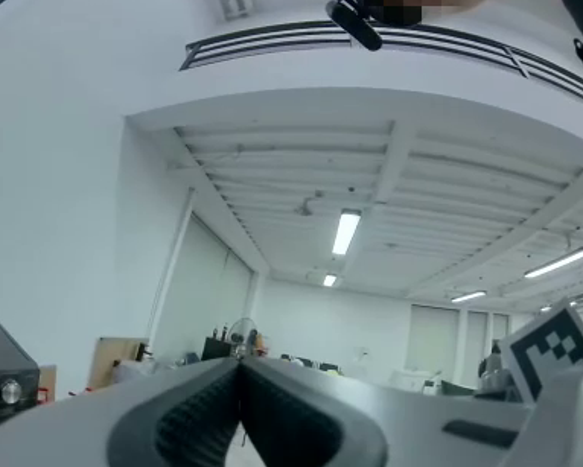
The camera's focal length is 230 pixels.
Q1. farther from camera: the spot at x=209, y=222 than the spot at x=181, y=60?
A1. yes

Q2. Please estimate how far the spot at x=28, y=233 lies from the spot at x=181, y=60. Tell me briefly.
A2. Roughly 218 centimetres in a straight line.

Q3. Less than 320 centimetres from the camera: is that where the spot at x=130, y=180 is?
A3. yes

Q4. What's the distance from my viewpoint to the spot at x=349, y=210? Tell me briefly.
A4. The depth is 221 centimetres.

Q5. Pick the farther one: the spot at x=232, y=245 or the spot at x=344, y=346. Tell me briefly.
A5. The more distant is the spot at x=344, y=346.

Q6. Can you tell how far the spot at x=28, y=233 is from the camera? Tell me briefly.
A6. 74 centimetres, roughly.

